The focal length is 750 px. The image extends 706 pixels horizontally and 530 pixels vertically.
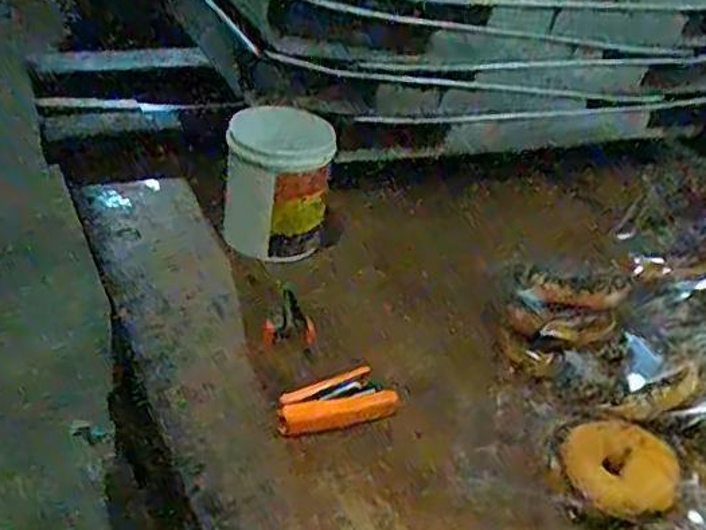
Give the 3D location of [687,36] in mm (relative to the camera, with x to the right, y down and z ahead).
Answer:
(450, -307, 1039)

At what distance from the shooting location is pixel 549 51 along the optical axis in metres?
0.960

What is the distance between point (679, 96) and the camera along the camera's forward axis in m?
1.094

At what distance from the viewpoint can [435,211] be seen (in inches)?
40.51

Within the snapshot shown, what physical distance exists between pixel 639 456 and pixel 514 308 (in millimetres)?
174

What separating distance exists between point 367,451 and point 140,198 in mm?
394

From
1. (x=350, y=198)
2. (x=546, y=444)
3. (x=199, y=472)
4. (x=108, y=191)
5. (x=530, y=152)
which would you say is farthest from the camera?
(x=530, y=152)

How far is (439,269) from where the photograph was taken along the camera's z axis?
1.038m

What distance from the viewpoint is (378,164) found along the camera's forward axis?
37.22 inches

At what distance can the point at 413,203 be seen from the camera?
1.008 m

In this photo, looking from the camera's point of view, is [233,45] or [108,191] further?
[108,191]

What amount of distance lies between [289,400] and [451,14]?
0.482 metres

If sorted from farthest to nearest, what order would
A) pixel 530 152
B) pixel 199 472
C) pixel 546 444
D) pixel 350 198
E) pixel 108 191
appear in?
1. pixel 530 152
2. pixel 350 198
3. pixel 108 191
4. pixel 546 444
5. pixel 199 472

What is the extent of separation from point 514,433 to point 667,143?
682 mm

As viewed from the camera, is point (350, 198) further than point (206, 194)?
Yes

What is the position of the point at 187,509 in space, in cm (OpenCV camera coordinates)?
(-11.5, 17.0, 52.0)

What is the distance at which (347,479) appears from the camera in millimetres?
577

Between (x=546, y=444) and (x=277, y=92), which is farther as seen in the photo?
(x=277, y=92)

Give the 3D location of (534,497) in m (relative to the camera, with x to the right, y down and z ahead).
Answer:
(0.136, 0.174, 0.572)

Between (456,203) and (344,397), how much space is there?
47.4 centimetres

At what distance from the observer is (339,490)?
0.567m

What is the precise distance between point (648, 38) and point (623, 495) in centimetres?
68.6

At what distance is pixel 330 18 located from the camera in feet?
2.551
